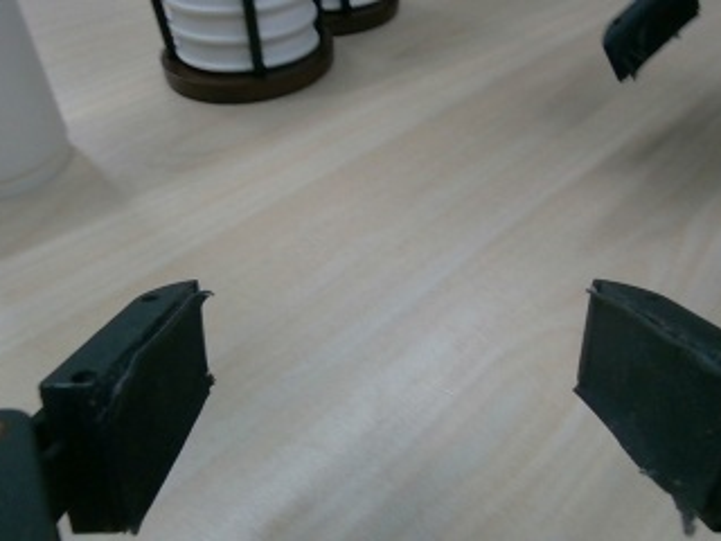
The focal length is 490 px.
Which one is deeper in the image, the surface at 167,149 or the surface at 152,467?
surface at 167,149
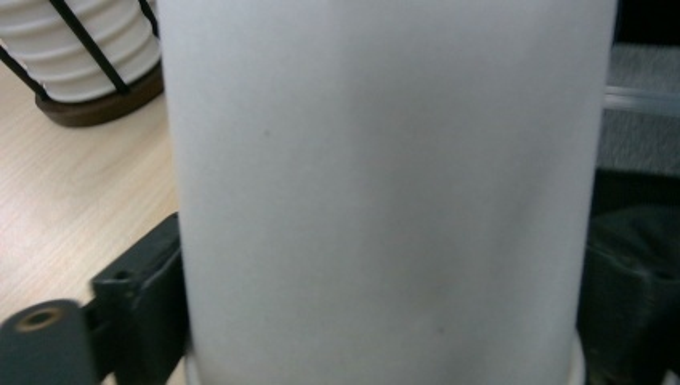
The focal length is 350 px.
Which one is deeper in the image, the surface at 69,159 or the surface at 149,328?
surface at 69,159
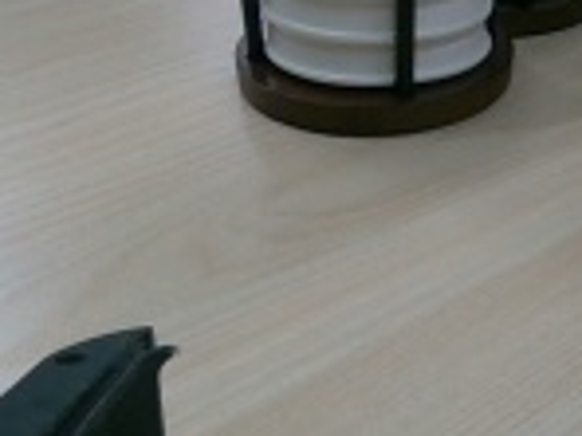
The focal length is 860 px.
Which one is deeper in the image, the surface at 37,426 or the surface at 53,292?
surface at 53,292
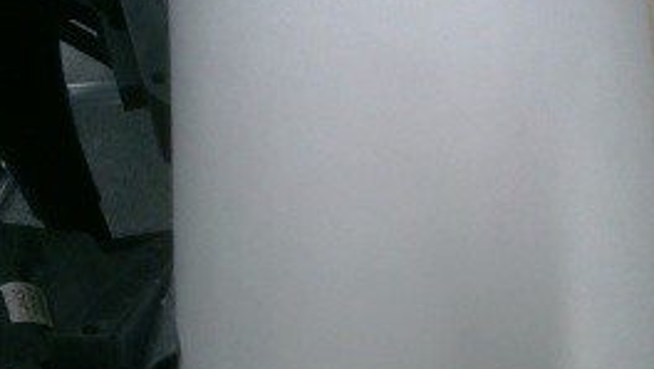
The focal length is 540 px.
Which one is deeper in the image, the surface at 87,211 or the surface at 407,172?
surface at 87,211
